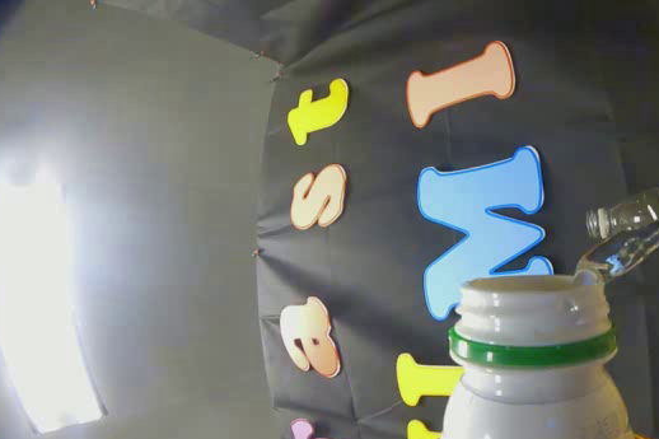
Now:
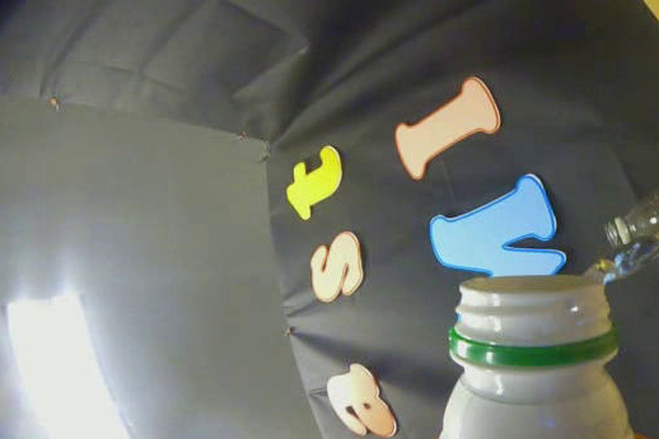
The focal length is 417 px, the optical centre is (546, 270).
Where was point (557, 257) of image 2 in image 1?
[537, 233]
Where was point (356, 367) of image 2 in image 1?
[314, 300]
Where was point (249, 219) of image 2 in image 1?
[245, 135]
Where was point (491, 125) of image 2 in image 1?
[504, 91]
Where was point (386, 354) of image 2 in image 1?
[346, 292]
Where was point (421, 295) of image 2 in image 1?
[395, 240]
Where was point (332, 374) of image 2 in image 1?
[289, 303]
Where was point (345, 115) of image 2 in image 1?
[364, 52]
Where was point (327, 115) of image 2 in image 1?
[347, 49]
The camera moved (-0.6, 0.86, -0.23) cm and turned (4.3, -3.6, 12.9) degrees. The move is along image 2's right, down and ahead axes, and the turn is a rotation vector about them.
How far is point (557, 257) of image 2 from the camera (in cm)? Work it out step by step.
Same point in image 1: (537, 233)
Lens distortion: small
Without the rotation = (537, 233) rotated by (-4.3, 3.6, -12.9) degrees = (558, 264)
Disparity in y = 264 - 257 = 7 px, too small to triangulate
Depth ≈ 76.7 cm
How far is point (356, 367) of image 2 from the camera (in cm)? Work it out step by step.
Same point in image 1: (314, 300)
Lens distortion: too large to triangulate
Depth ≈ 98.1 cm
